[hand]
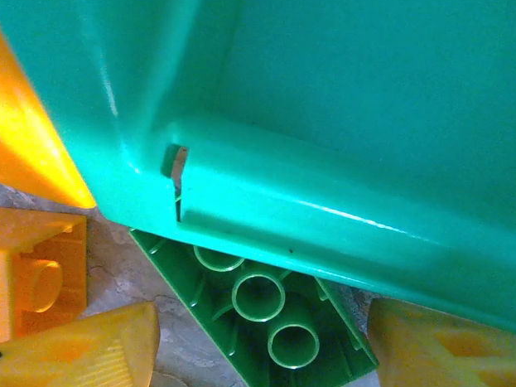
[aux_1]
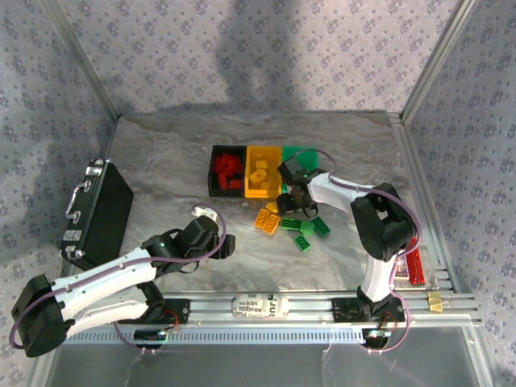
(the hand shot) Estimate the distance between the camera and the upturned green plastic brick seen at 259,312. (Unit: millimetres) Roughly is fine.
81
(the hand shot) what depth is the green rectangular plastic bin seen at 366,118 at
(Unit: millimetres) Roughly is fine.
89
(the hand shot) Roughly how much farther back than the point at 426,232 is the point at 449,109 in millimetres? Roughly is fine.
38
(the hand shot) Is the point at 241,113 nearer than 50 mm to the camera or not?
No
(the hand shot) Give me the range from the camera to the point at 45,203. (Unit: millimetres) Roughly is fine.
98
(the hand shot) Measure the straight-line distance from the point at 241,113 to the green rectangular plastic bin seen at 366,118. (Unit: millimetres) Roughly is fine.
35
